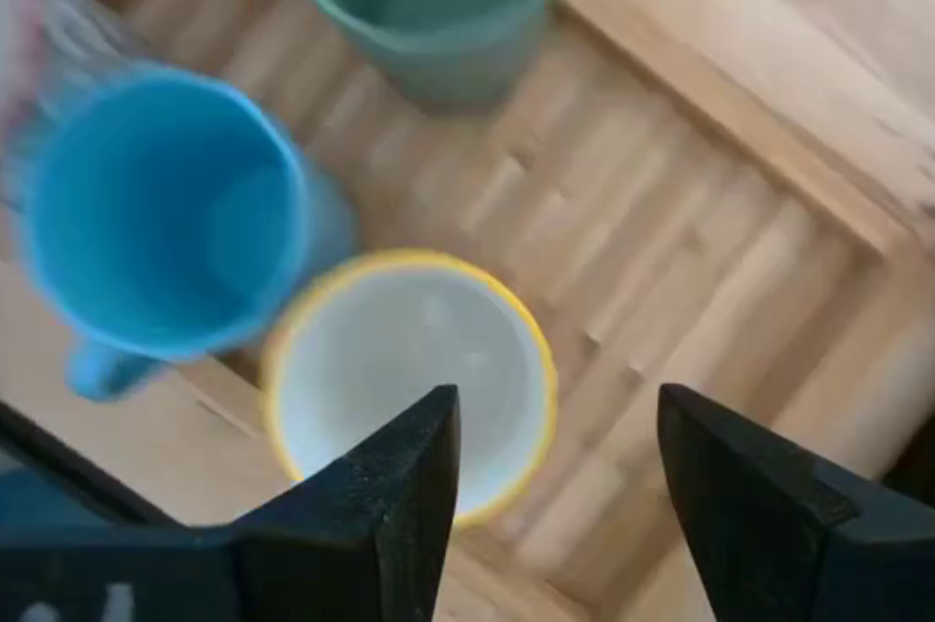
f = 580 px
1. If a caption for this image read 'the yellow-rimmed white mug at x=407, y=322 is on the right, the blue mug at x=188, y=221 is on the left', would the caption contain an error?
No.
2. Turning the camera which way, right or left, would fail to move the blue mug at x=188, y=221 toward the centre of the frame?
Right.
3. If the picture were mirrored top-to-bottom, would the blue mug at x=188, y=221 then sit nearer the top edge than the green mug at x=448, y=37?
Yes.
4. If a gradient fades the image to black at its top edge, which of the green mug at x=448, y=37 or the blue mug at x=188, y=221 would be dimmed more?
The green mug.
